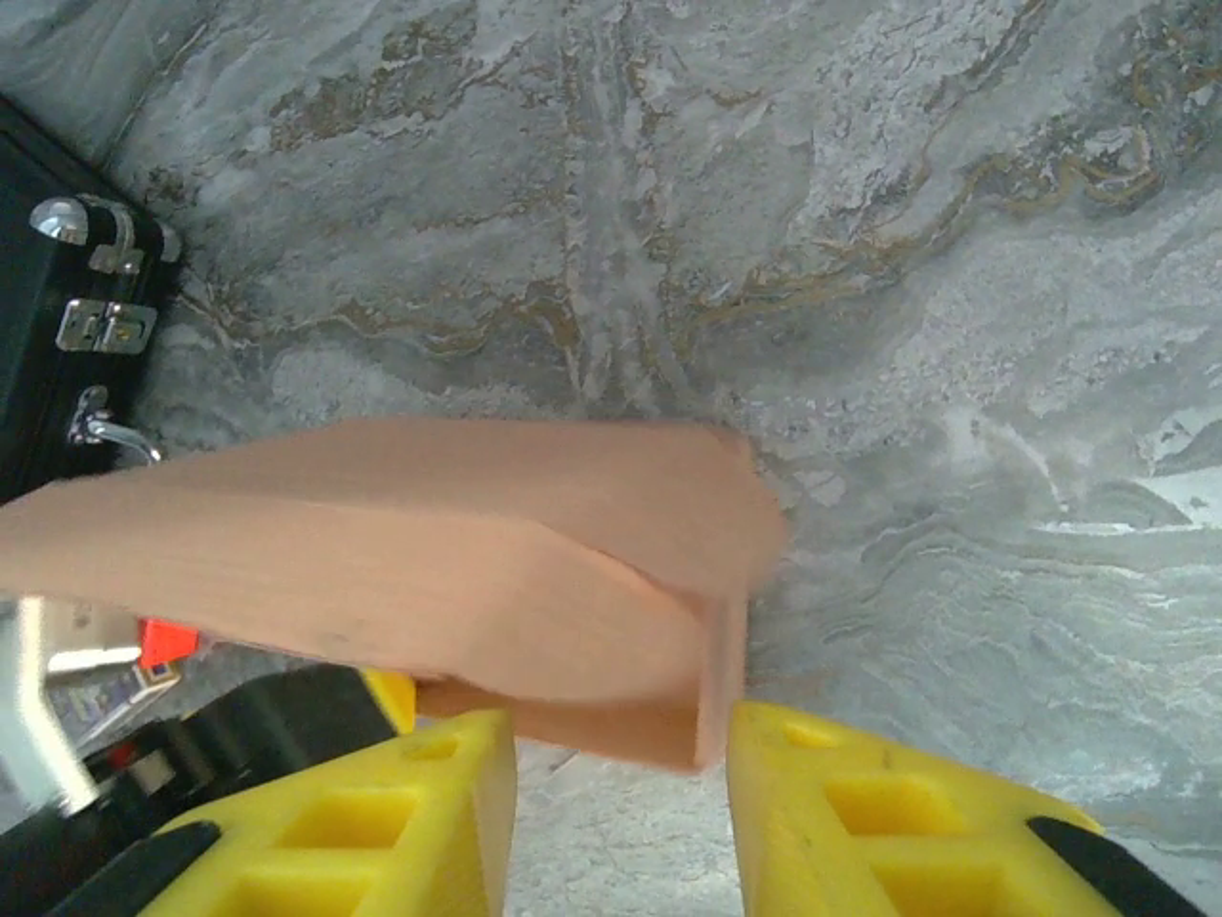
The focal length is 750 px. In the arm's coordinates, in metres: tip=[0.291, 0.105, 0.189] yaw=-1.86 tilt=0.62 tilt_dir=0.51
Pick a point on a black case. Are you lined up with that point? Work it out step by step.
Black case: at (86, 256)
Spot straight below the gripper: (854, 549)
Error right in the image ≈ -0.320 m
Error up in the image ≈ 0.125 m
Image right, in the arm's axes = (cos(yaw), sin(yaw)) = (cos(-1.86), sin(-1.86)) = (-0.285, -0.958)
Image up, in the arm's axes = (-sin(yaw), cos(yaw)) = (0.958, -0.285)
Move = error right × image right + error up × image up = -0.320 × (-0.285, -0.958) + 0.125 × (0.958, -0.285) = (0.211, 0.271) m
Target = tip + move = (0.291, 0.105) + (0.211, 0.271) = (0.502, 0.376) m
Distance to move = √(0.211² + 0.271²) = 0.343 m
Lined up (within 0.02 m)? 0.343 ≥ 0.02, so no
